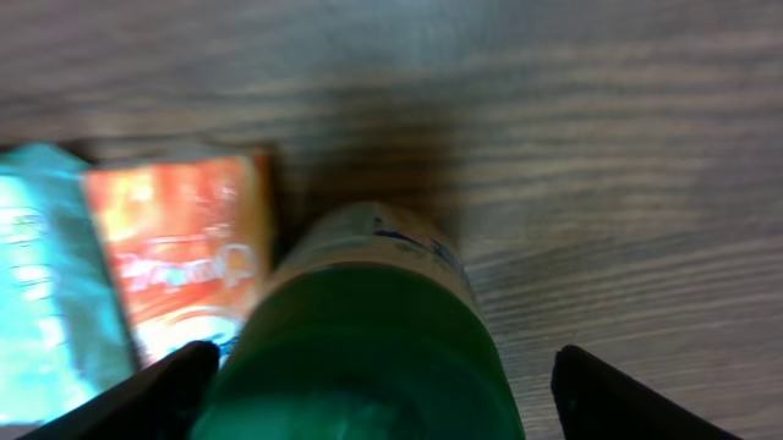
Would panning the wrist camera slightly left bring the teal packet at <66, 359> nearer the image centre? yes
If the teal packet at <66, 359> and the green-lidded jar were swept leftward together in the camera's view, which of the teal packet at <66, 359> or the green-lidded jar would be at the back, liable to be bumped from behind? the green-lidded jar
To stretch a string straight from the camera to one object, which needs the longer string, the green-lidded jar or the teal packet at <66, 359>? the teal packet
